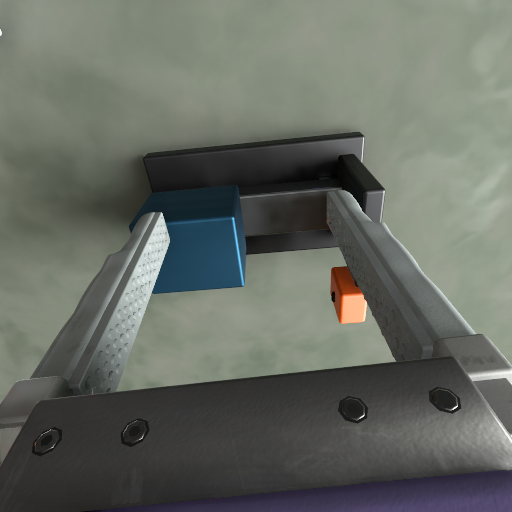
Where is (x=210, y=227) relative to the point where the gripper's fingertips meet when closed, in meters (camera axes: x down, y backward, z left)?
(0.005, -0.001, 0.018)

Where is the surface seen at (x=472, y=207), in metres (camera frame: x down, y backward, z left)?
(-0.035, -0.242, -0.158)

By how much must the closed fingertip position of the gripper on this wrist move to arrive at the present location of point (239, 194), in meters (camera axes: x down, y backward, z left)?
(-0.019, -0.041, 0.005)

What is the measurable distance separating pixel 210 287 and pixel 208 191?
5.6 cm

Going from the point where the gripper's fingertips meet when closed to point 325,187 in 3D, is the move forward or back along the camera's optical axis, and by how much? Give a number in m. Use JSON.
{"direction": "forward", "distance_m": 0.037}

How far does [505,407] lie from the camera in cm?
6.3

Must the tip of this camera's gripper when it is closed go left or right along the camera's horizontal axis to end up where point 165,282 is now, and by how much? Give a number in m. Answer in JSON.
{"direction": "left", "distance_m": 0.046}

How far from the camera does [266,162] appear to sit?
0.211 m

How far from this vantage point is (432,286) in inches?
3.70

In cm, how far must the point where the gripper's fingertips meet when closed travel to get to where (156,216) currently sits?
4.3

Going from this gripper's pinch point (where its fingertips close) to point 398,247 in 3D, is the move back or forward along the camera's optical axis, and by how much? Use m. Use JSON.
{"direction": "back", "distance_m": 0.055}

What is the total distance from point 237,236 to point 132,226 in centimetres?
5.3

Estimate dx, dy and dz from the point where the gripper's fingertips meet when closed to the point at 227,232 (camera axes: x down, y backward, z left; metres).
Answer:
(0.008, -0.003, 0.010)

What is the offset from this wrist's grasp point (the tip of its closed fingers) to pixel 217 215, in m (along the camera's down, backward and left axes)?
(-0.001, 0.000, 0.014)

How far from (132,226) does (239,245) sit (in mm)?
55

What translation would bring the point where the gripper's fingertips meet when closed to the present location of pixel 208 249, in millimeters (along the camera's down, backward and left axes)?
(16, -8, 20)

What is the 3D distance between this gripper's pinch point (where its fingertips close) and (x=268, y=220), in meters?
0.050

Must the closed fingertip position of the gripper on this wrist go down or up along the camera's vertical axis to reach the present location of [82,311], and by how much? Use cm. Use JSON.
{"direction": "down", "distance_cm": 3.7}

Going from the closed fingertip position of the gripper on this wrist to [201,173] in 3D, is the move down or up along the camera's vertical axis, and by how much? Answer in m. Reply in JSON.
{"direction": "up", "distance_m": 0.034}

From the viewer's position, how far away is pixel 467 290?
11.19 inches
